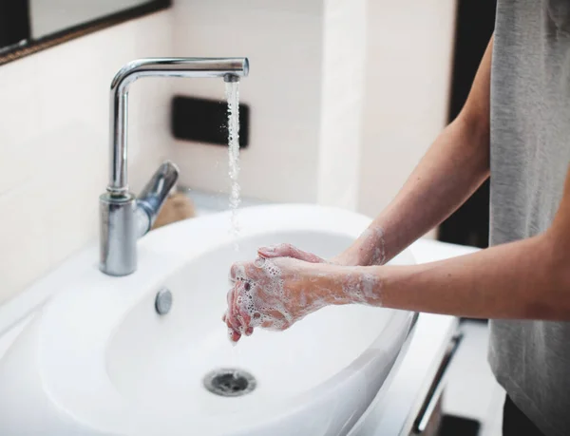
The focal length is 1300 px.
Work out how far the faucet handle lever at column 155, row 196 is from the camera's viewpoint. It's about 147.5 cm away.
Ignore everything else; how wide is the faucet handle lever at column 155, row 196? Around 2.8 cm across.
